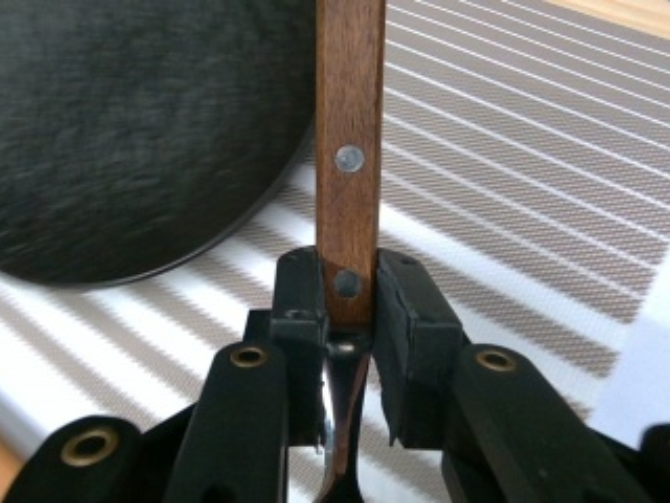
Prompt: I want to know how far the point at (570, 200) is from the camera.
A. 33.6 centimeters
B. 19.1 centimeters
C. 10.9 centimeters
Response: B.

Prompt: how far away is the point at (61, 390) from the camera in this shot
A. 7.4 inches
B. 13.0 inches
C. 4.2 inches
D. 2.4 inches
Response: A.

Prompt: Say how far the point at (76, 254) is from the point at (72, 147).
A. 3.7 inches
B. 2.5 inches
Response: B.

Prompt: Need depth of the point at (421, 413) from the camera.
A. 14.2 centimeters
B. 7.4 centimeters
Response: B.

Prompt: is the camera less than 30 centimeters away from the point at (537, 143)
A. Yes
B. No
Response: A.

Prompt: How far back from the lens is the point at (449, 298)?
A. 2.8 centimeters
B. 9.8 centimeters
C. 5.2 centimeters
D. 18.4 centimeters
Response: D.

